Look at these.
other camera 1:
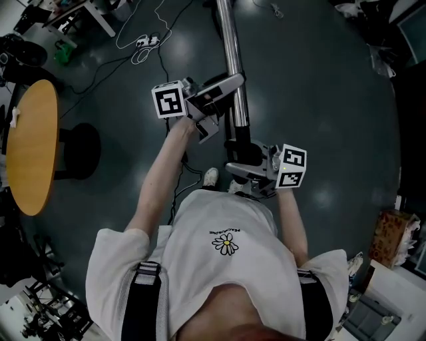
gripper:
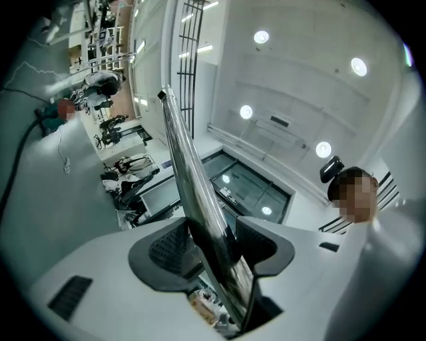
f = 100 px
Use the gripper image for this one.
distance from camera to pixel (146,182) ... 8.7 ft
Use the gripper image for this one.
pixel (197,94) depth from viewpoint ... 11.8 ft
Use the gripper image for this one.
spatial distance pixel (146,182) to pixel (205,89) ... 14.1 ft
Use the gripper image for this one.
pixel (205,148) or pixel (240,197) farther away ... Pixel (205,148)
